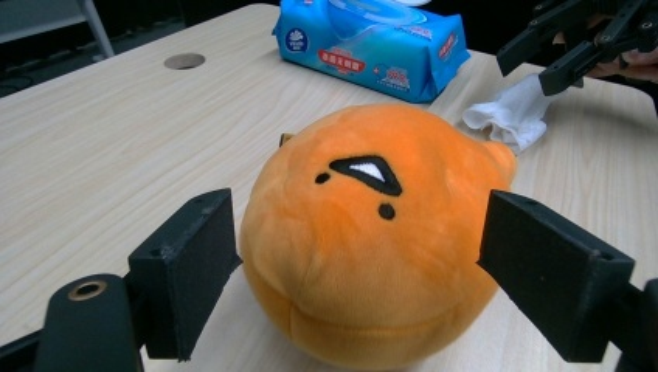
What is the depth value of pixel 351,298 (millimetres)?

Its depth is about 114mm.

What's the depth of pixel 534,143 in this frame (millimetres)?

About 318mm.

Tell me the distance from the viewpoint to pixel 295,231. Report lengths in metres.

Close to 0.121m.

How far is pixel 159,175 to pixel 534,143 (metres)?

approx 0.337m

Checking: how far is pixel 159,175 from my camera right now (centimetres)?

About 26.9cm from the camera.

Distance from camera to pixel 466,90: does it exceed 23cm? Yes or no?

yes

